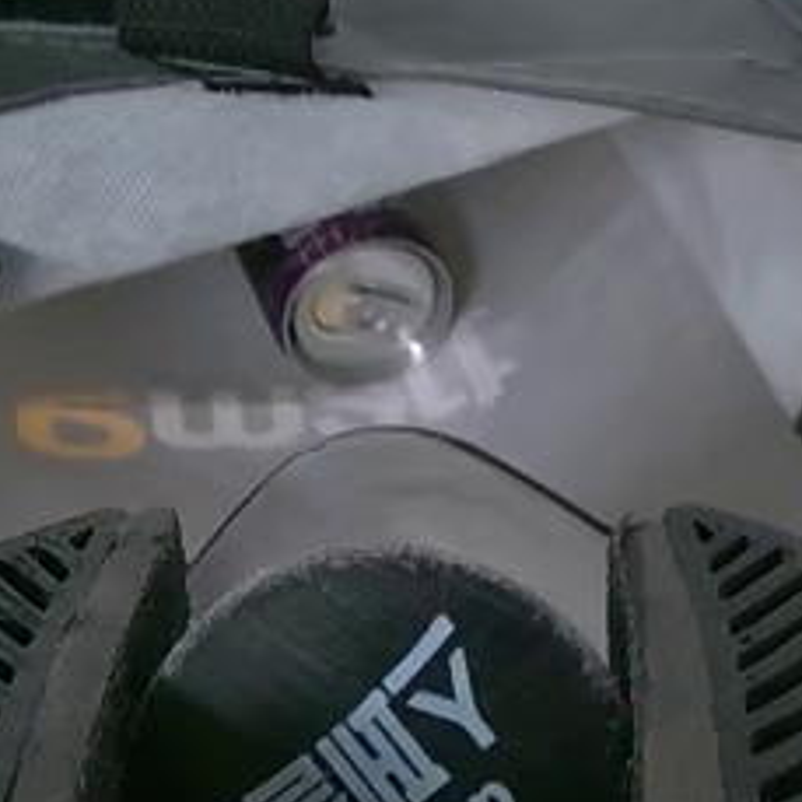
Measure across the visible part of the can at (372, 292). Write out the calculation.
True size ~ 5.5 cm
Endpoints: (271, 324), (445, 271)
Size in pixels = sqrt((445 - 271)**2 + (324 - 271)**2) = 182 px
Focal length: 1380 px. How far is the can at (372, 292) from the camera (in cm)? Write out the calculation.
Distance = focal length * true size / size in pixels = 1380 * 5.5 / 182 = 41.7 cm
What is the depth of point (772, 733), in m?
0.089
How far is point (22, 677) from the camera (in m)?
0.095
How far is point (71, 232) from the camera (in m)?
0.235
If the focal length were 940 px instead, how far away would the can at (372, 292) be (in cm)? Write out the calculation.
Distance = focal length * true size / size in pixels = 940 * 5.5 / 182 = 28.4 cm
